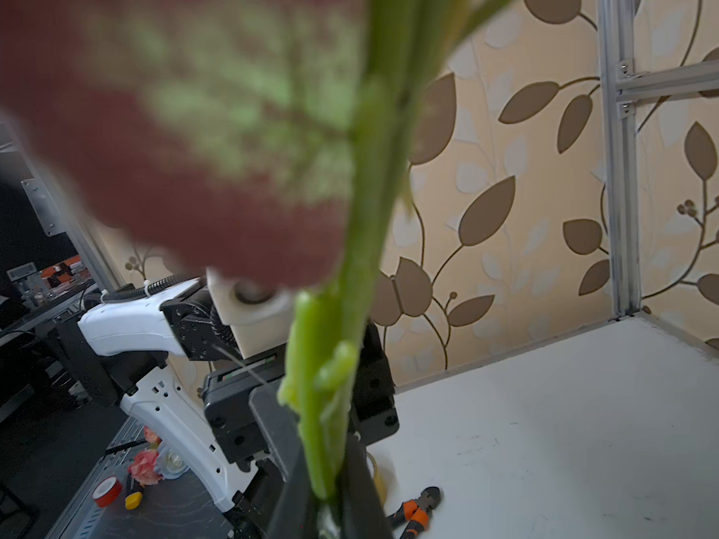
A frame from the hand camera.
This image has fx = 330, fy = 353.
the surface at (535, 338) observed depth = 830 mm.
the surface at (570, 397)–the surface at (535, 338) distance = 226 mm.
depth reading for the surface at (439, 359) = 824 mm.
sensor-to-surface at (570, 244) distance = 765 mm.
